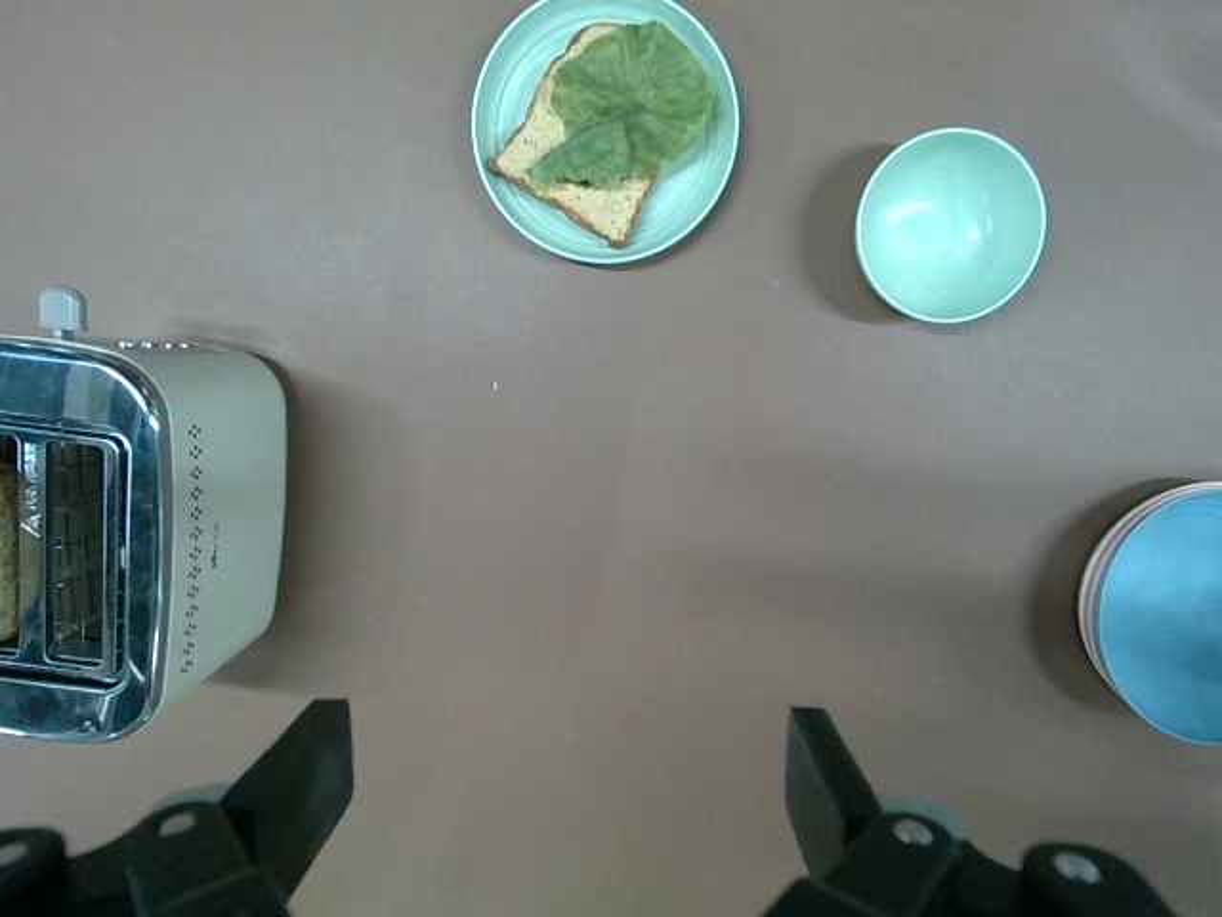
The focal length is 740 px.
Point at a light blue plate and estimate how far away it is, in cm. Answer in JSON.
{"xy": [537, 37], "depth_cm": 55.2}
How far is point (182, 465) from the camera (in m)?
0.458
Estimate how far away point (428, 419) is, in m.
0.607
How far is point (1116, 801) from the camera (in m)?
0.642
